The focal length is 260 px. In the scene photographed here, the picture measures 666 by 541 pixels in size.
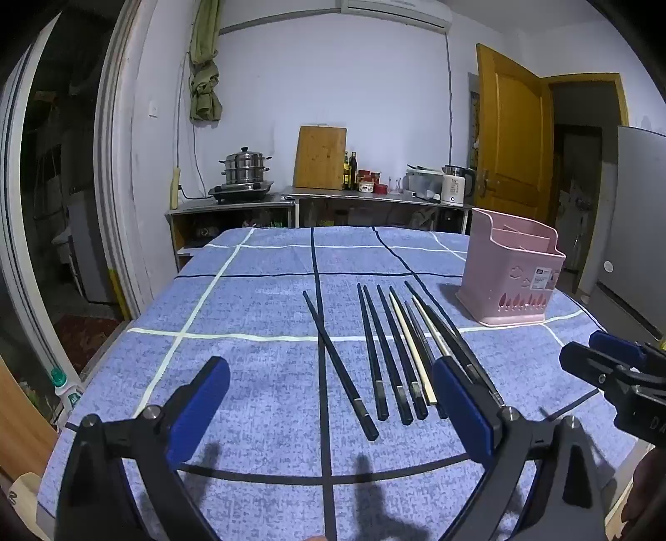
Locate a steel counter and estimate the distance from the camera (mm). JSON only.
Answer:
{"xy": [375, 196], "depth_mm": 1373}

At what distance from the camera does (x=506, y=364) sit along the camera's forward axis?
0.223 m

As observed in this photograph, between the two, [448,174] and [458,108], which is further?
[458,108]

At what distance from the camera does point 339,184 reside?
1578 mm

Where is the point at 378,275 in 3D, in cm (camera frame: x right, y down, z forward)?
(8.2, -1.7, 41.8)

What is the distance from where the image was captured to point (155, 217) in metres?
1.074

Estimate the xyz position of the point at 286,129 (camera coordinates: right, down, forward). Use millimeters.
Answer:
(-288, -1050, 1474)

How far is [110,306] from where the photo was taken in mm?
1260

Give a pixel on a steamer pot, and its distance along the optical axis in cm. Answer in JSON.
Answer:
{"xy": [246, 167], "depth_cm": 127.6}

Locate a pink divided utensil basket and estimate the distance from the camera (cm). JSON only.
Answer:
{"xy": [512, 275], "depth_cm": 26.2}

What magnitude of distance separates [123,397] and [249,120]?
1789 mm

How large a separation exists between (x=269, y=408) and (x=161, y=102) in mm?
1534

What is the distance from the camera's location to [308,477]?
0.441 feet

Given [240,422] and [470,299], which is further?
[470,299]

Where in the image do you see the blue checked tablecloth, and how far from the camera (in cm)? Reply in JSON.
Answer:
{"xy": [250, 300], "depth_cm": 33.3}

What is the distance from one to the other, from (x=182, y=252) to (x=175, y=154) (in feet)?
1.951

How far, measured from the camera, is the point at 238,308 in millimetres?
314

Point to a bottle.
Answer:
[67,391]

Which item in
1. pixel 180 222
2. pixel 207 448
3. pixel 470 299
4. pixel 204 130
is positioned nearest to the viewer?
pixel 207 448

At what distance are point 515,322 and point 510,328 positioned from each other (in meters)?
0.022

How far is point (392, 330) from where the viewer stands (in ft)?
0.937

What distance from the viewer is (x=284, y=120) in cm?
144.4
